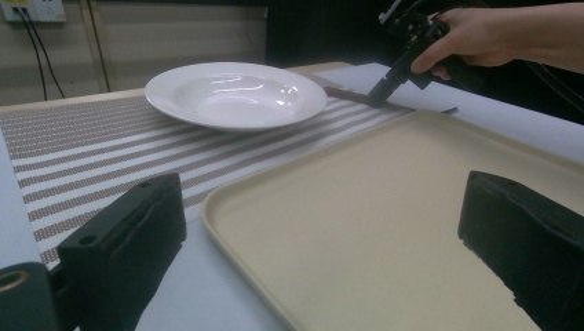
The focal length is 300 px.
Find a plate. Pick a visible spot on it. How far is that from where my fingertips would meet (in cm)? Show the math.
Where the fingertips would meet: at (317, 185), depth ≈ 11.4 cm
Plate: at (234, 95), depth ≈ 41.7 cm
Ahead = object depth − fingertip depth = 41.7 − 11.4 = 30.3 cm
Right of the fingertips ≈ -9.0 cm
Down from the fingertips ≈ -10.5 cm
Distance = √(ahead² + right² + down²) = √(30.3² + (-9.0)² + (-10.5)²) = 33.3 cm
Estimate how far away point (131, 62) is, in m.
1.37
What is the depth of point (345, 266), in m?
0.20
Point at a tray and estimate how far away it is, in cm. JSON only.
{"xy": [386, 207], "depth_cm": 25.4}
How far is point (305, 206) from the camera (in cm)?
24.4
